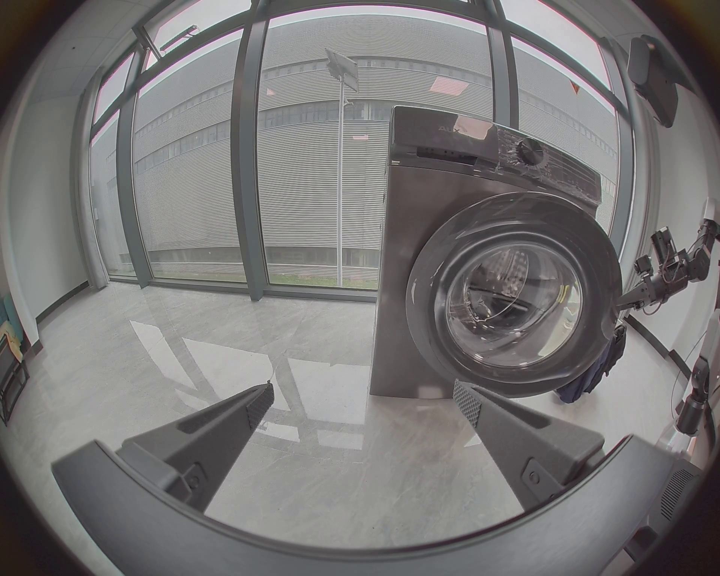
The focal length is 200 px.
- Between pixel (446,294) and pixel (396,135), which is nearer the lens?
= pixel (396,135)
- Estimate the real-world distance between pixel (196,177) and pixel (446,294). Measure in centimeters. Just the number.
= 161.3
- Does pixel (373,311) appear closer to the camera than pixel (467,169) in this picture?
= No
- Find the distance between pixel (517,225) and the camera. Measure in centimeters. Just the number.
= 34.3
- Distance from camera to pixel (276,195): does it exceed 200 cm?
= No
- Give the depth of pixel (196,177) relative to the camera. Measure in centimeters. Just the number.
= 97.6
